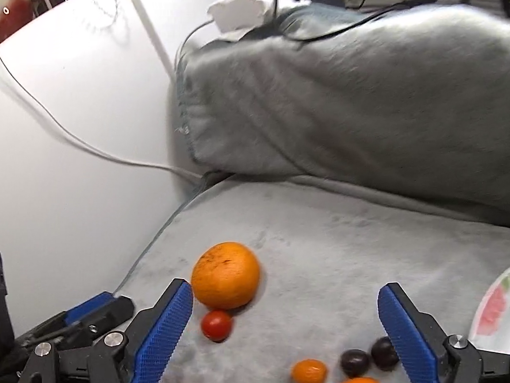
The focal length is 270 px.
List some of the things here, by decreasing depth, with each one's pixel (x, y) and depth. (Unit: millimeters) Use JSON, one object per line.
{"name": "orange fruit", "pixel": [227, 276], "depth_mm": 245}
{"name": "red cherry tomato", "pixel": [216, 326], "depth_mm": 241}
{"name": "dark purple grape", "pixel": [354, 363], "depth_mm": 181}
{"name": "dark purple grape", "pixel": [383, 354], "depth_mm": 178}

